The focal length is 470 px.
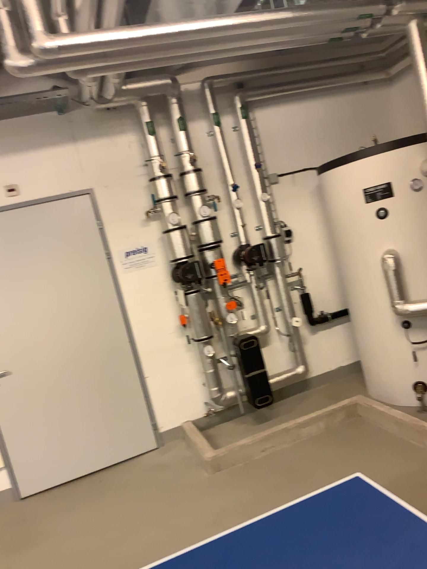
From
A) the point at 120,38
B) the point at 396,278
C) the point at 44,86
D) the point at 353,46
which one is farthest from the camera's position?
the point at 353,46

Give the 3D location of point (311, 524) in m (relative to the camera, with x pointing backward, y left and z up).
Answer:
(-1.34, -0.28, -0.70)

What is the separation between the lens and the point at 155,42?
8.20ft

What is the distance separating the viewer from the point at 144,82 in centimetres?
350

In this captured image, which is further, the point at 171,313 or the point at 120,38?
the point at 171,313

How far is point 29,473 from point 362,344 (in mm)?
2895

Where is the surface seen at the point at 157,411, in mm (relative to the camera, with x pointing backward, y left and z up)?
(-4031, 464, -1131)

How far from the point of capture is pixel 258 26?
2648 mm

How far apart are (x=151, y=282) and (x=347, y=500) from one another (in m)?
2.84

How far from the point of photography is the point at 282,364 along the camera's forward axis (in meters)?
4.39

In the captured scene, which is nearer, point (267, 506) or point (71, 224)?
point (267, 506)

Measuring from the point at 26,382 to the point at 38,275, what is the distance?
0.84 meters

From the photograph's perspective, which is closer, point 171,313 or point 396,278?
point 396,278

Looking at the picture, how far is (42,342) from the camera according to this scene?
148 inches

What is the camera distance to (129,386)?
12.9 feet

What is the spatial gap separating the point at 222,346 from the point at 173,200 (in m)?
1.33

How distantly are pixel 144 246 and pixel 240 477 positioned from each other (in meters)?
1.96

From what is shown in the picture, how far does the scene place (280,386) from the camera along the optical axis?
4445mm

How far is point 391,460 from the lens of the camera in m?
2.93

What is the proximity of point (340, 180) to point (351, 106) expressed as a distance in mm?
1282

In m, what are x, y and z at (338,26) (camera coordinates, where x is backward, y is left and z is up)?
(-2.92, -0.77, 1.55)

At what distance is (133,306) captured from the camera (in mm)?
3961

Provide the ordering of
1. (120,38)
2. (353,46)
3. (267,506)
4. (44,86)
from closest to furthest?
(120,38) < (267,506) < (44,86) < (353,46)
